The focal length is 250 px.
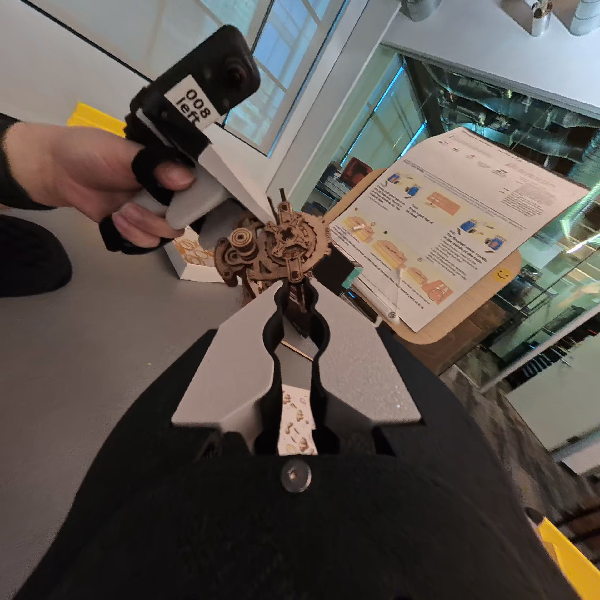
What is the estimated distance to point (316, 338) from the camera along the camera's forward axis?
0.10 meters

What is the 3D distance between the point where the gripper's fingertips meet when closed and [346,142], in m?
4.61

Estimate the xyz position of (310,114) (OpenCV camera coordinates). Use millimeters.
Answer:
(134, -2314, 3140)

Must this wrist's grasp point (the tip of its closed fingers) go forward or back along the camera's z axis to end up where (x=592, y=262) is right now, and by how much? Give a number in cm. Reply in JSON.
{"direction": "forward", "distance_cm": 342.2}

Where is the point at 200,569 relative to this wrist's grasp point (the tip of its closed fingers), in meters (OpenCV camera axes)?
(-0.014, 0.055, -0.114)

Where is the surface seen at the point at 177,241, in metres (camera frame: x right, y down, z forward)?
(-0.236, -0.113, 0.486)

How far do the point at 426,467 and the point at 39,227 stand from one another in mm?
442

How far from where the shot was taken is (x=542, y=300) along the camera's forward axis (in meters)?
3.89

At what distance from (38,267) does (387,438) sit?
1.209 ft

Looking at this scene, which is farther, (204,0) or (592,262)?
(592,262)

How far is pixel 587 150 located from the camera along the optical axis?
9.490 feet

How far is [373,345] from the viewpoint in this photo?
0.285ft

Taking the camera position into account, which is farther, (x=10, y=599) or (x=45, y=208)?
(x=45, y=208)

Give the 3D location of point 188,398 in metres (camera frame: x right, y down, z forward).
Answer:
(-0.031, 0.027, 0.069)

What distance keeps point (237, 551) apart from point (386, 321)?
43.7 centimetres

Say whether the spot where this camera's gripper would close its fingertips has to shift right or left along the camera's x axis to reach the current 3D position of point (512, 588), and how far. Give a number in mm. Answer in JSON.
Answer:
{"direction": "right", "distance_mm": 33}

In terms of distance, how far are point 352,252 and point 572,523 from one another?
2.53 m

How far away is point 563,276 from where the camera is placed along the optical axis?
365.1 centimetres

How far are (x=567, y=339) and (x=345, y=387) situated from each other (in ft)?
16.53

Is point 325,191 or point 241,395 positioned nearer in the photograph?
point 241,395

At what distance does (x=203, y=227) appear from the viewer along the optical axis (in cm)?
20.3

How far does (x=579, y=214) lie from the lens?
13.080 ft

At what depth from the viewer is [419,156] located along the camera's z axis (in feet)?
1.68

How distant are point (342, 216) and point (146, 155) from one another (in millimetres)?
433

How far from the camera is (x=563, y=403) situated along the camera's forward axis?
3.14 m

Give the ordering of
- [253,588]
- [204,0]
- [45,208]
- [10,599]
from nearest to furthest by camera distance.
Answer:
[253,588]
[10,599]
[45,208]
[204,0]

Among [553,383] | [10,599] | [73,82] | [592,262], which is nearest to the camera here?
[10,599]
